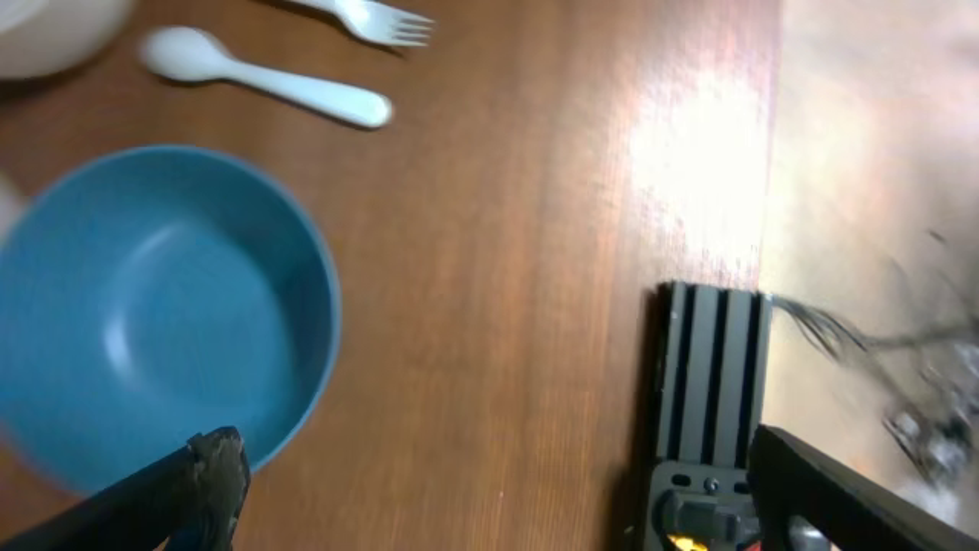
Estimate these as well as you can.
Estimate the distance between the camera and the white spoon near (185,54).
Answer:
302 millimetres, roughly.
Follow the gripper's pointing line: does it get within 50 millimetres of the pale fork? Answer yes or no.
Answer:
no
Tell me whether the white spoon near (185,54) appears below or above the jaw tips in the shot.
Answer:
In the shot, the white spoon near (185,54) is above the jaw tips.
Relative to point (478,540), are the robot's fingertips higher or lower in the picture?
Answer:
In the picture, the robot's fingertips appear higher than point (478,540).
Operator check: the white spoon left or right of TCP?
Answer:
Should be left.
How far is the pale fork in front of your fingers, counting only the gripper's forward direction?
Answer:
276 millimetres from the fingertips.
